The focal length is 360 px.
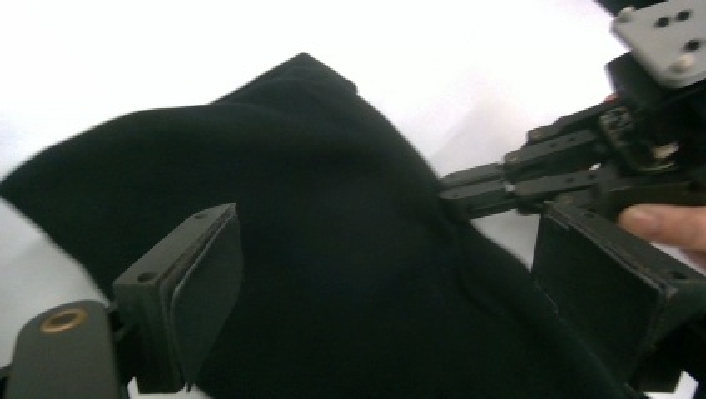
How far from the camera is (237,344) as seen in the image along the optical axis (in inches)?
6.81

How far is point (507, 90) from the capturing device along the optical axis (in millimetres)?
311

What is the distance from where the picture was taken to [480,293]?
0.712 ft

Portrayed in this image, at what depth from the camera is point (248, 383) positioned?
6.65 inches

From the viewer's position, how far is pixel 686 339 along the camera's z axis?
0.063 meters

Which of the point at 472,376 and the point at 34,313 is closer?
the point at 34,313

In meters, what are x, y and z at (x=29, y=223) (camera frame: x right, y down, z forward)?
(-0.155, 0.011, 0.171)

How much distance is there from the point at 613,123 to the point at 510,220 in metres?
0.091

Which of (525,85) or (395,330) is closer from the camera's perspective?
(395,330)

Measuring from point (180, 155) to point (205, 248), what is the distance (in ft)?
0.441

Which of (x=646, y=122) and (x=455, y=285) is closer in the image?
(x=646, y=122)

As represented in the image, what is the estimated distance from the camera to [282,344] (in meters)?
0.178

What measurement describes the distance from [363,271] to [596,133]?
0.151 m

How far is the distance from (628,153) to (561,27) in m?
0.265

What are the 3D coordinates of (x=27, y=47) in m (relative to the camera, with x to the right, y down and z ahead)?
(-0.184, -0.086, 0.203)

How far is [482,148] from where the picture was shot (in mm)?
276

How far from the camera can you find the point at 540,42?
354 mm

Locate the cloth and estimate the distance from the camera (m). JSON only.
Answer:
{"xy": [333, 250], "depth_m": 0.203}
